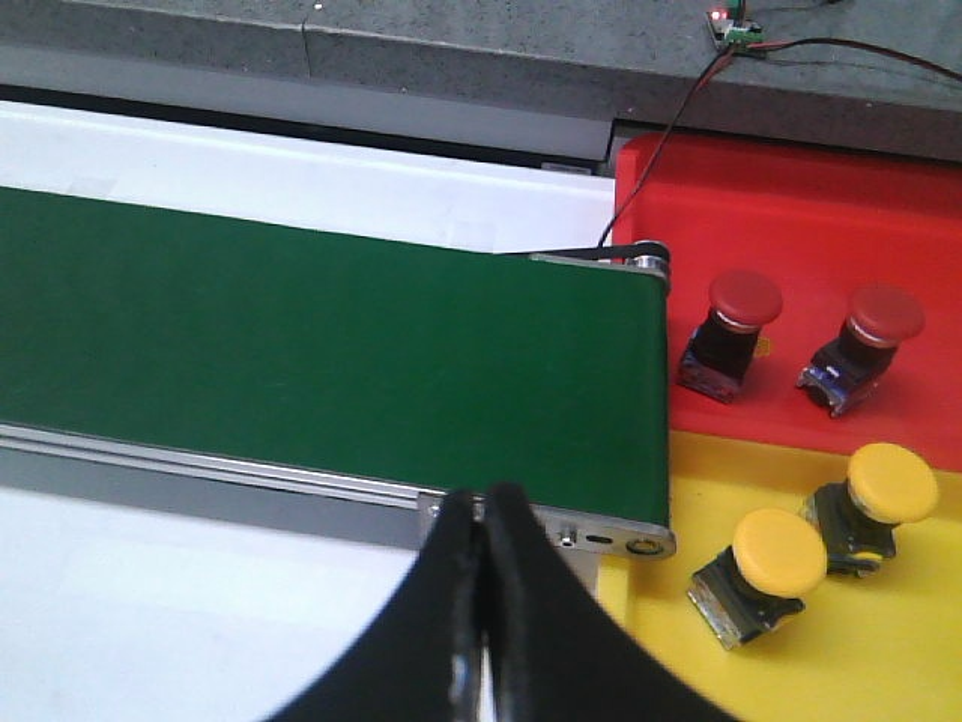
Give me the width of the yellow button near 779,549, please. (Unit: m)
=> 0.037
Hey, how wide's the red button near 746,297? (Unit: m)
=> 0.037
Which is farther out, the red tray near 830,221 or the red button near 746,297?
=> red tray
